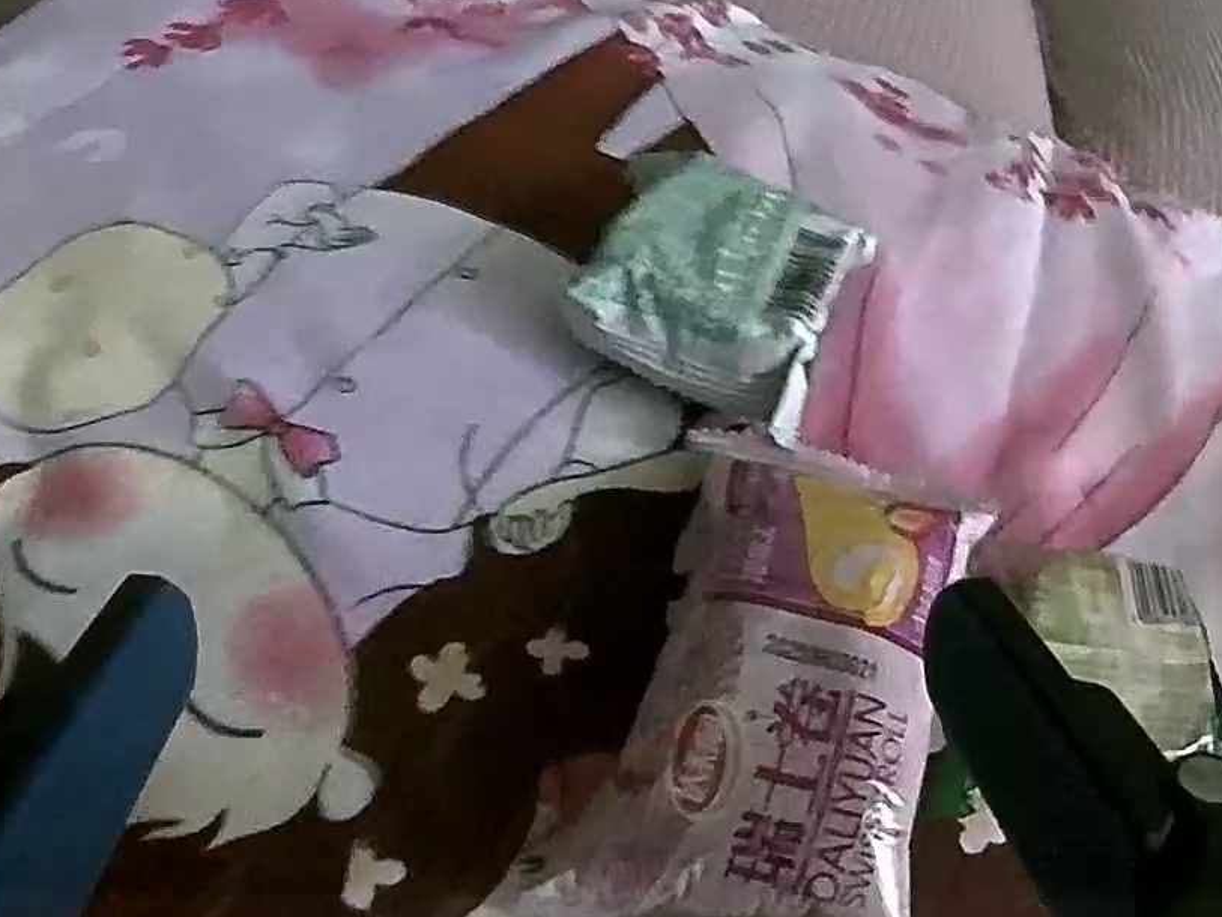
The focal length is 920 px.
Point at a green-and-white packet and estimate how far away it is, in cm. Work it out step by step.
Location: (708, 286)
Endpoints: (604, 229), (818, 336)
Size in the image = √((818 − 604)² + (336 − 229)²) = 239 px
Real size ≈ 5.1 cm
Distance from the camera = focal length × real size / size in the image = 920 × 5.1 / 239 = 19.6 cm
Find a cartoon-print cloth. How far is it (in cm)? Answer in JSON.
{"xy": [105, 274], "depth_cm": 20.6}
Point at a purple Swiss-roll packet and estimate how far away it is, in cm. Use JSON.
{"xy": [785, 738], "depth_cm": 13.0}
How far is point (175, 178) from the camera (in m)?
0.232
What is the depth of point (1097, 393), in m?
0.225
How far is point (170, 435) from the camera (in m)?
0.180
